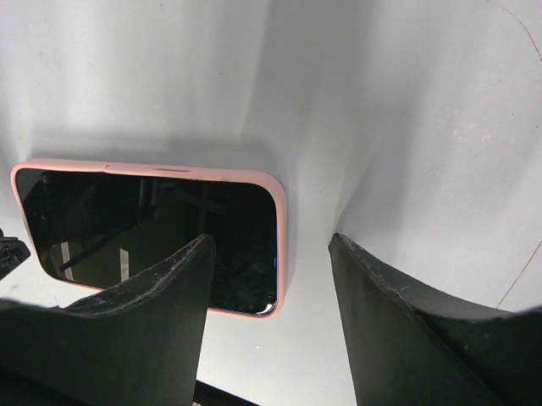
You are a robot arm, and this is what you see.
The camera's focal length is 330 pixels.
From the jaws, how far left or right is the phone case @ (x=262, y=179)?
left by 0.4 cm
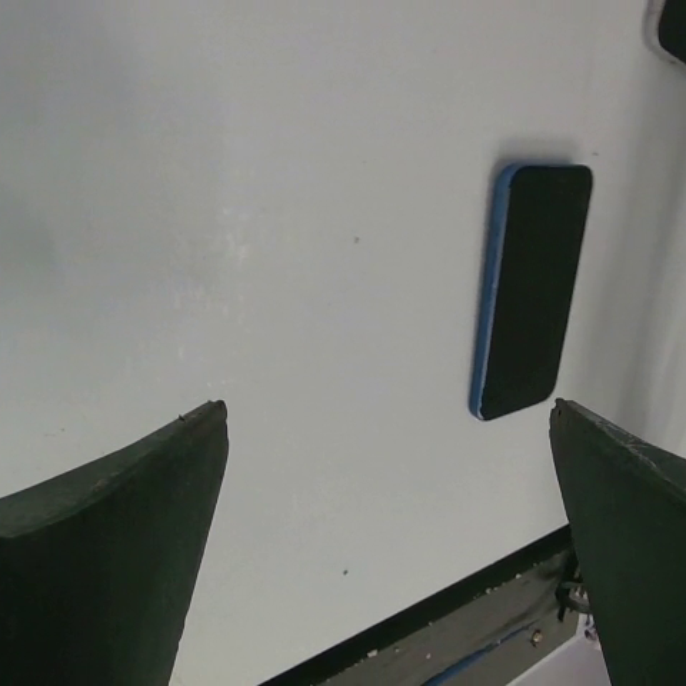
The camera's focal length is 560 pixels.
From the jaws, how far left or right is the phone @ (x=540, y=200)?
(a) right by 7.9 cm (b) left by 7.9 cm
a
